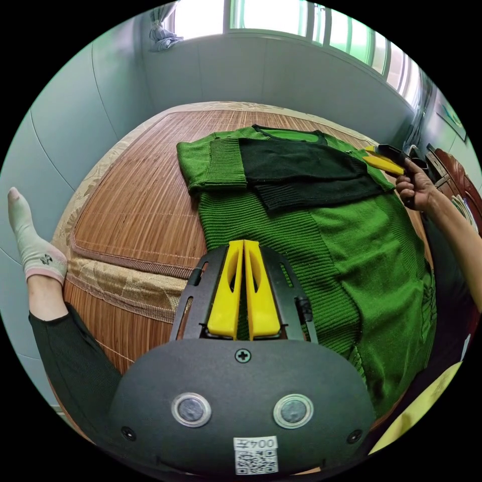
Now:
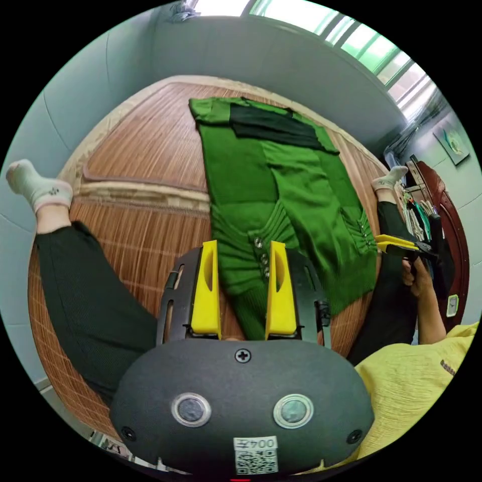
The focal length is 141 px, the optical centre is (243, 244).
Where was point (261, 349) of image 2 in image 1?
on the gripper
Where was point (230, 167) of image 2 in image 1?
[264, 227]
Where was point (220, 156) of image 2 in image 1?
[245, 209]
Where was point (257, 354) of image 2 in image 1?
on the gripper
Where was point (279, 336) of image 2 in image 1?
on the gripper
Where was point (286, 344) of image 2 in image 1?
on the gripper
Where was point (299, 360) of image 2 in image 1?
on the gripper
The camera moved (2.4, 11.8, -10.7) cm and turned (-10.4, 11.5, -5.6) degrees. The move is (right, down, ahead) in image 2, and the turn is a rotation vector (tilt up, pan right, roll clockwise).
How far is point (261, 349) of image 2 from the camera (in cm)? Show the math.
In image 1: it moves with the camera, so can't triangulate
Estimated depth ≈ 4.7 cm
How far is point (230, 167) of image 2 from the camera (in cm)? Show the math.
In image 1: (264, 227)
Lens distortion: too large to triangulate
Estimated depth ≈ 29.1 cm
